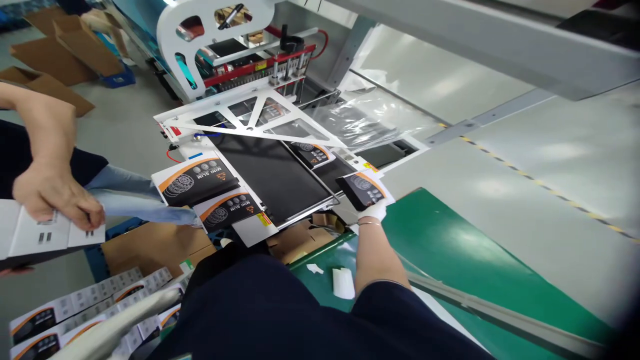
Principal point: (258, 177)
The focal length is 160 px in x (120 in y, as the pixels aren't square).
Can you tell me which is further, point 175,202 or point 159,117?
point 159,117

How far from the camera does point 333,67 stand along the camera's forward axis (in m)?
0.973

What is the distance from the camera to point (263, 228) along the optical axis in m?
0.596

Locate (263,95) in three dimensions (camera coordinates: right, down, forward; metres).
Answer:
(0.022, -0.515, 0.738)

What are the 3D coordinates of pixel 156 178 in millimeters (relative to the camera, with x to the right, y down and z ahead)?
(-244, 3, 373)

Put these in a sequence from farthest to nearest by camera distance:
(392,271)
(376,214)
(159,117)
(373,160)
1. (373,160)
2. (159,117)
3. (376,214)
4. (392,271)

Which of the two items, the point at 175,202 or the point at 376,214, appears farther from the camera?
the point at 376,214

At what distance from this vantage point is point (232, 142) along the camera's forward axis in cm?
76.7

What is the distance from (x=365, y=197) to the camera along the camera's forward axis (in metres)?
0.536

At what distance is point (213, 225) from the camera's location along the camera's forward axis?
1.426 ft

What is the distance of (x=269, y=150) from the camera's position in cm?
73.2

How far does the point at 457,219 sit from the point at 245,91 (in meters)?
1.239

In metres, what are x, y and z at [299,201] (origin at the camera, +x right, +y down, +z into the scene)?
(0.163, 0.129, 0.620)

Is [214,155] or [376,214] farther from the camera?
[214,155]

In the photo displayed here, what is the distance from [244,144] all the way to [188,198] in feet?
1.610

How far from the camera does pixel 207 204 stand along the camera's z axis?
453 millimetres

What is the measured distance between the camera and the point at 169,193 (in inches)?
14.05

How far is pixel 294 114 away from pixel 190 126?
469mm

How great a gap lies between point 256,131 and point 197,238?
1225 millimetres

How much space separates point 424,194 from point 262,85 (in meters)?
1.015

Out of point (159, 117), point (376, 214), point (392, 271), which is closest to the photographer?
point (392, 271)

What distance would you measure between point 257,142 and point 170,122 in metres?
0.409

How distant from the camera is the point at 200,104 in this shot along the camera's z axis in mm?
728
